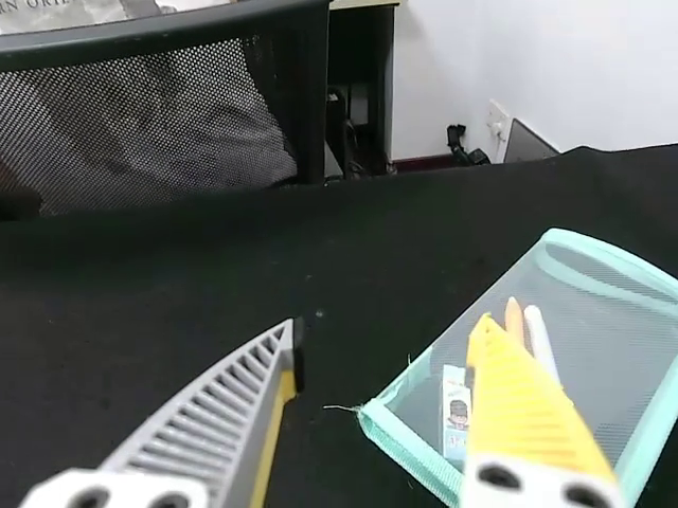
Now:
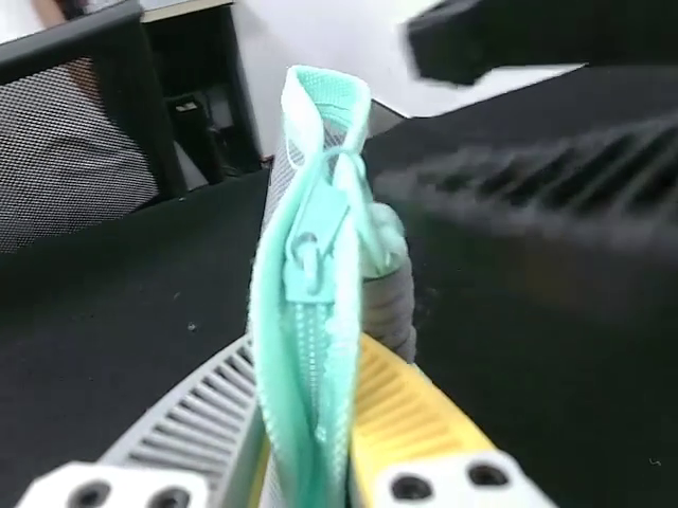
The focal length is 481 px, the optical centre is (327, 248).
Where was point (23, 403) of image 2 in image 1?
[155, 341]
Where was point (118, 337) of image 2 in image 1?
[248, 303]
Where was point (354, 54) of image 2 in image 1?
[511, 76]
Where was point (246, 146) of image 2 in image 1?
[375, 146]
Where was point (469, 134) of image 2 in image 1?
[650, 186]
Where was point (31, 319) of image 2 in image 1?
[175, 265]
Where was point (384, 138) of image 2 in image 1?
[549, 168]
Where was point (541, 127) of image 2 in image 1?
out of view
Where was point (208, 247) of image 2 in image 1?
[346, 238]
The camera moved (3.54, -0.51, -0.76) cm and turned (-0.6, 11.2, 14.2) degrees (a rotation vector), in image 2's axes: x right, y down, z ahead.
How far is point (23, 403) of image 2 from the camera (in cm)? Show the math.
Match in image 1: (155, 341)
Lens distortion: small
Without the rotation = (155, 341) rotated by (0.6, -11.2, -14.2) degrees = (72, 399)
Disparity in x = 72 − 23 = 49 px
Pixels from centre = 72 − 327 = -255 px
Depth = (focal length × move right − pixels from centre × move ahead) / disparity = (481 × 3.54 − (-255) × (-0.76)) / 49 = (1702.74 − 193.8) / 49 = 1508.94 / 49 = 30.8 cm
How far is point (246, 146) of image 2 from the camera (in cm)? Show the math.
Match in image 1: (375, 146)
Lens distortion: small
Without the rotation = (375, 146) rotated by (0.6, -11.2, -14.2) degrees = (254, 143)
Disparity in x = 254 − 246 = 8 px, too small to triangulate
Estimated depth ≈ 216.6 cm
